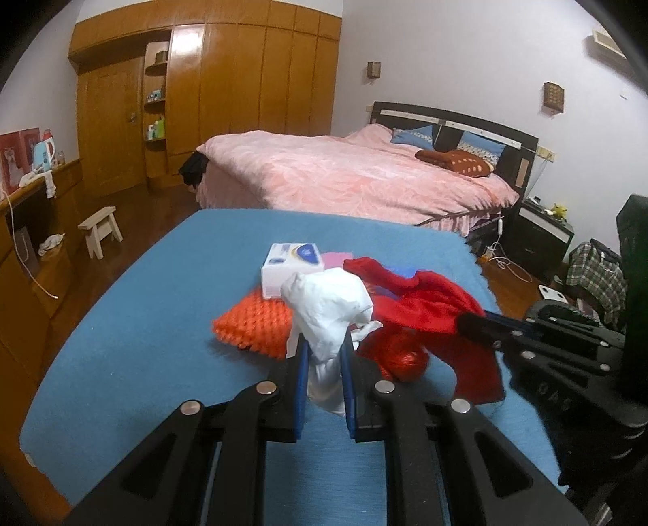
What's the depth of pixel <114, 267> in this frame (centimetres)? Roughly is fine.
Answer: 110 cm
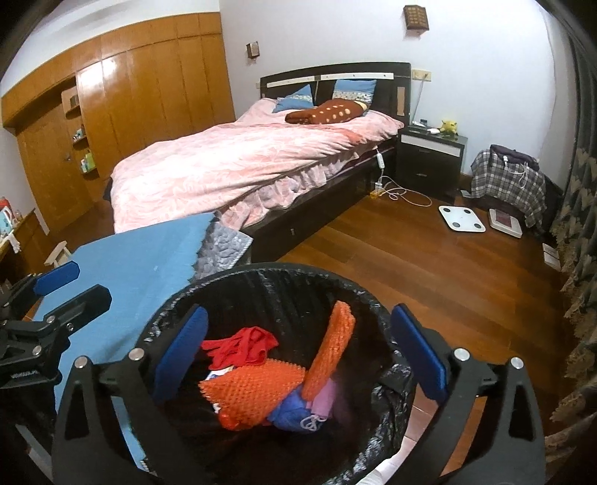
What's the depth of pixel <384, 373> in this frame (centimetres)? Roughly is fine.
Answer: 19 cm
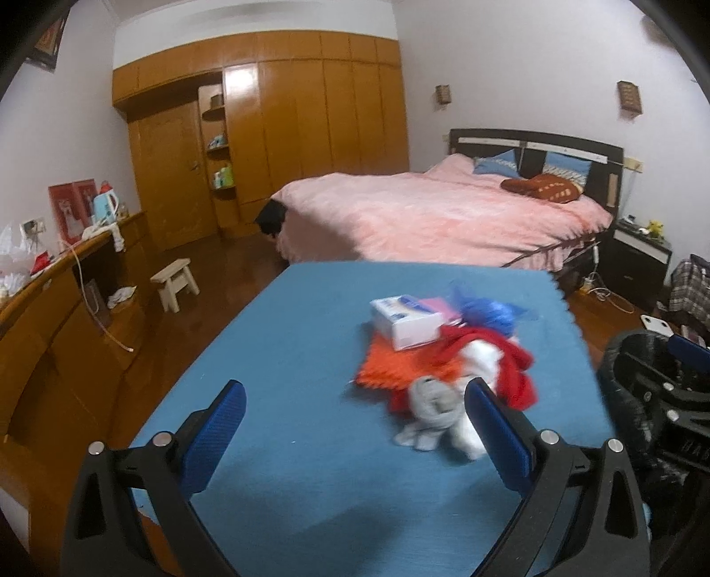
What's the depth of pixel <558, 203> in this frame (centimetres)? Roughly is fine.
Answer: 119 cm
